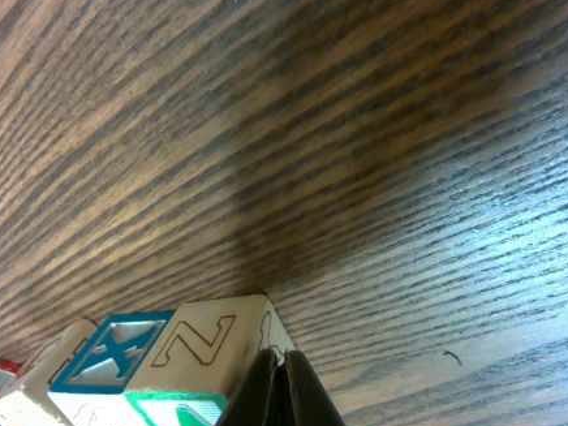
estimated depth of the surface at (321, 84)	7.8 centimetres
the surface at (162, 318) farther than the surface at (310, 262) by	2.2 centimetres
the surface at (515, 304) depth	9.1 centimetres
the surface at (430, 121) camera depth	7.6 centimetres
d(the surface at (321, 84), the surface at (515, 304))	6.3 centimetres
